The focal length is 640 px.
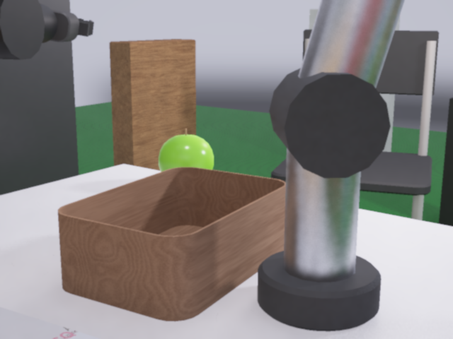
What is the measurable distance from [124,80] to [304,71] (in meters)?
1.733

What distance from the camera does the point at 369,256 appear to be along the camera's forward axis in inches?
26.68

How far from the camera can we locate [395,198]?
3.191m

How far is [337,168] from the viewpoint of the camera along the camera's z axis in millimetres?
490

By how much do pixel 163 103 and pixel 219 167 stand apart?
156.2cm

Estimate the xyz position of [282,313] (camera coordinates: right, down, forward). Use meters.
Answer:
(0.046, 0.118, 0.523)

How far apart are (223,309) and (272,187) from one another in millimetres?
186

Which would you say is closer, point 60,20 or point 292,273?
point 292,273

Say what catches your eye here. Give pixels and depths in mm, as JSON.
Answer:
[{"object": "bin", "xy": [170, 262], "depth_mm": 520}]

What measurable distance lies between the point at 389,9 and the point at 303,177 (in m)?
0.145

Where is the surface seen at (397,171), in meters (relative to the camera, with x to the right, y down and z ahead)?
(0.488, 0.007, 1.816)

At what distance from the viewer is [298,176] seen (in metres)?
0.516

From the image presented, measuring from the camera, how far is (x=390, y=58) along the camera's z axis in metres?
2.004

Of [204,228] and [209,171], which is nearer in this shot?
[204,228]

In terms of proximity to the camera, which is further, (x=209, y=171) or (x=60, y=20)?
(x=60, y=20)

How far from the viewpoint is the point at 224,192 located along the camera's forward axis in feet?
2.406

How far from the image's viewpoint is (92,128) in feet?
16.728

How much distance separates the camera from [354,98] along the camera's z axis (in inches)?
18.82
